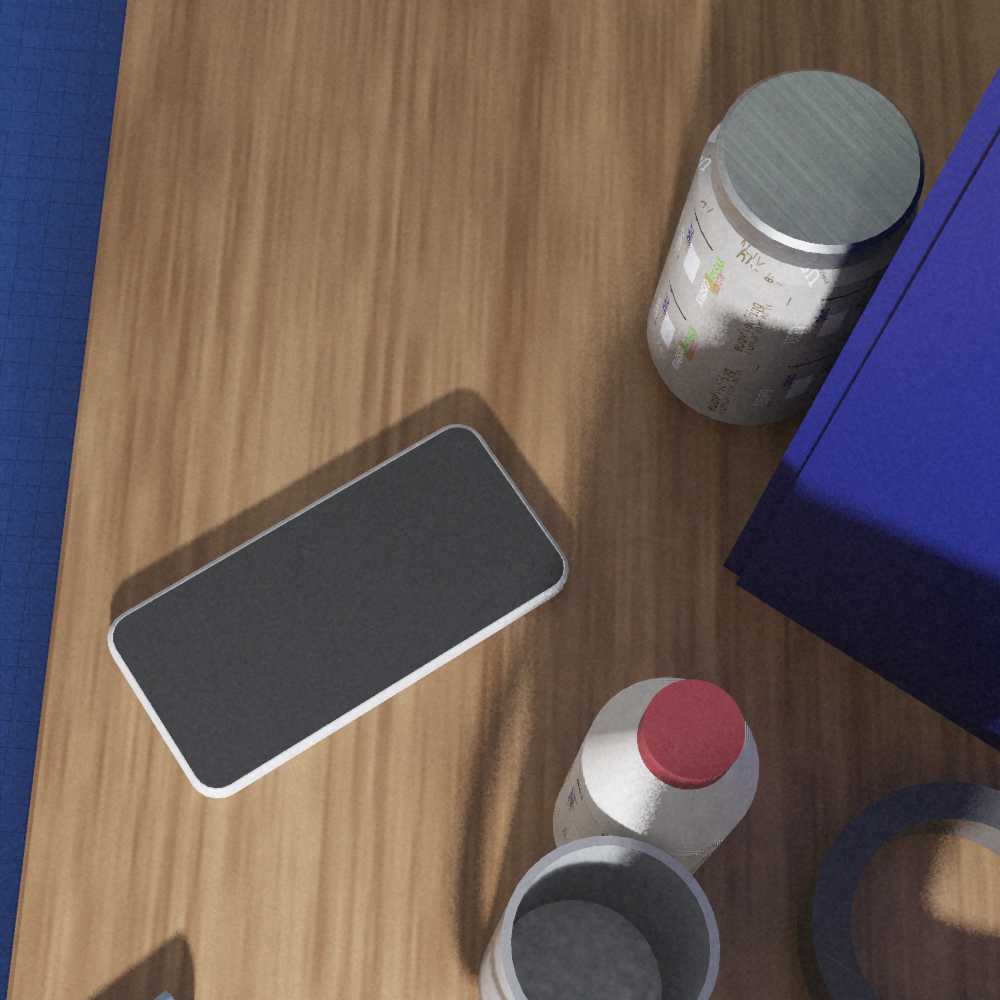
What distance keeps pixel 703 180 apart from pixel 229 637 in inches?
9.03

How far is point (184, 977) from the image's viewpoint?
695 millimetres

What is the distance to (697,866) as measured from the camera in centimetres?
67.9

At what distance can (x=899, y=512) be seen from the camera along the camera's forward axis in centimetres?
64.1

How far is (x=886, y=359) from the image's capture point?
1.875 ft

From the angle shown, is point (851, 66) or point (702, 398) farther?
point (851, 66)

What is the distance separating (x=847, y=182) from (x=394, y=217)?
20.8cm

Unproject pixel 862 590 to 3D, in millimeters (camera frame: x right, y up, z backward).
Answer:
(123, -31, -702)

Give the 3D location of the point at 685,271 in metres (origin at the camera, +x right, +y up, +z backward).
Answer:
(0.064, 0.079, -0.714)

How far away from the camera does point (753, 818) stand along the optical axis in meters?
0.73

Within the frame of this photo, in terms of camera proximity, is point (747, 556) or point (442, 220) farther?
point (442, 220)

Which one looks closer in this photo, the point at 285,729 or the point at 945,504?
the point at 945,504

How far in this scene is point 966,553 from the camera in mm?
637

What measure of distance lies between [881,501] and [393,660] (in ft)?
0.62

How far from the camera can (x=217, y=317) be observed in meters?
0.78

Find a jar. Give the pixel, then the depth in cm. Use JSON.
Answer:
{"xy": [782, 243], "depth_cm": 65.6}

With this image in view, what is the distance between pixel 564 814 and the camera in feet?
2.26

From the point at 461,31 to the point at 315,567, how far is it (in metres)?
0.24
